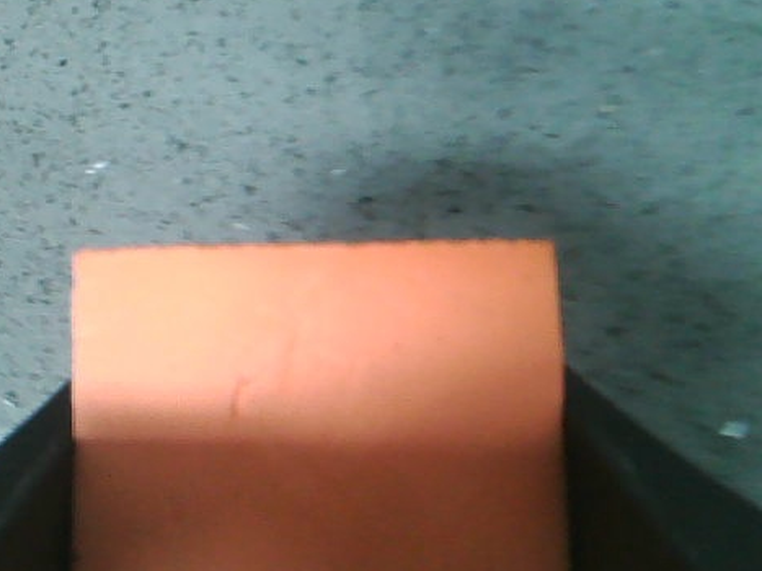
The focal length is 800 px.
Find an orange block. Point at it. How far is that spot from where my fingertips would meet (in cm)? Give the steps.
Where the fingertips would meet: at (335, 413), depth: about 11.7 cm
Orange block: at (314, 423), depth: about 9.3 cm
Forward = object depth - fingertip depth = 9.3 - 11.7 = -2.4 cm
Right of the fingertips: about -0.3 cm
Down from the fingertips: about -0.5 cm
Total distance = sqrt(forward^2 + right^2 + down^2) = sqrt((-2.4)^2 + (-0.3)^2 + (-0.5)^2) = 2.5 cm
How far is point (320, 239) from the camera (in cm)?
21.8
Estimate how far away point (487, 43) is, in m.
0.223
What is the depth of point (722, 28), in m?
0.219
